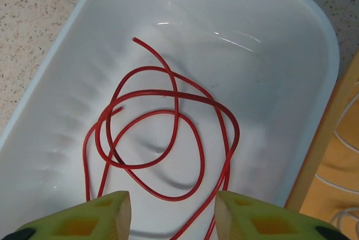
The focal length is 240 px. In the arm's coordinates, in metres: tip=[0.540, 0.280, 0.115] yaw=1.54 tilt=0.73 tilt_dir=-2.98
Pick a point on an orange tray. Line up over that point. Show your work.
Orange tray: at (338, 167)
Spot straight below the gripper: (193, 190)
Gap right in the picture: about 0.102 m
Gap up in the picture: about 0.015 m
Picture right, in the arm's axes = (cos(yaw), sin(yaw)) = (cos(1.54), sin(1.54)) = (0.031, 1.000)
Picture up, in the arm's axes = (-sin(yaw), cos(yaw)) = (-1.000, 0.031)
Move = gap right * picture right + gap up * picture up = 0.102 * (0.031, 1.000) + 0.015 * (-1.000, 0.031) = (-0.012, 0.102) m
Goal = tip + move = (0.540, 0.280) + (-0.012, 0.102) = (0.528, 0.382) m
Distance to move = sqrt((-0.012)^2 + 0.102^2) = 0.103 m
Lined up already (within 0.02 m)? 0.103 >= 0.02, so no
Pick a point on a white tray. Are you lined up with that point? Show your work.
White tray: at (265, 39)
Spot straight below the gripper: (193, 190)
Gap right in the picture: about 0.059 m
Gap up in the picture: about 0.105 m
Picture right, in the arm's axes = (cos(yaw), sin(yaw)) = (cos(1.54), sin(1.54)) = (0.031, 1.000)
Picture up, in the arm's axes = (-sin(yaw), cos(yaw)) = (-1.000, 0.031)
Move = gap right * picture right + gap up * picture up = 0.059 * (0.031, 1.000) + 0.105 * (-1.000, 0.031) = (-0.103, 0.062) m
Goal = tip + move = (0.540, 0.280) + (-0.103, 0.062) = (0.437, 0.342) m
Distance to move = sqrt((-0.103)^2 + 0.062^2) = 0.120 m
Lined up (within 0.02 m)? 0.120 >= 0.02, so no
